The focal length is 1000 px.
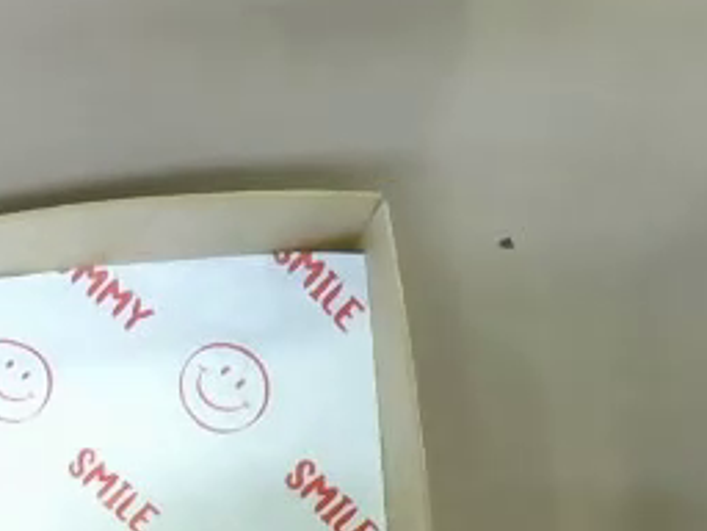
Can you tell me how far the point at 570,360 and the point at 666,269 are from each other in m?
0.026

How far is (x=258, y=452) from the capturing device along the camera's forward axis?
194 mm

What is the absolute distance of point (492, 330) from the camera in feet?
0.620

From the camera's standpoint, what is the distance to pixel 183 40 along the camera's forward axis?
0.190 metres

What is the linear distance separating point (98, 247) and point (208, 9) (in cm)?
5.1

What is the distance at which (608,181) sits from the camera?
185mm

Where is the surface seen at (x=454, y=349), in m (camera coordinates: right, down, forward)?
(0.019, 0.016, 0.190)

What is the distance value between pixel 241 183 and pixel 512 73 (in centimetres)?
5.5

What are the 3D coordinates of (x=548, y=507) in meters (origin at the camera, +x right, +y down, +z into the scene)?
(0.038, 0.047, 0.190)

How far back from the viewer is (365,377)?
0.191 meters

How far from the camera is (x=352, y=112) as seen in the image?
0.188 metres

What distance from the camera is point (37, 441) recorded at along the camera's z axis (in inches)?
7.79

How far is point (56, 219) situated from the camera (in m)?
0.187

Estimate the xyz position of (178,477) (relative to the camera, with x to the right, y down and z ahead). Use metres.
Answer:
(-0.035, 0.042, 0.196)

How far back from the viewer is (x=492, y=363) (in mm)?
189

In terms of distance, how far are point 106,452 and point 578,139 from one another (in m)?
0.112

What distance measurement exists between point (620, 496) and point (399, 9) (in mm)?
103
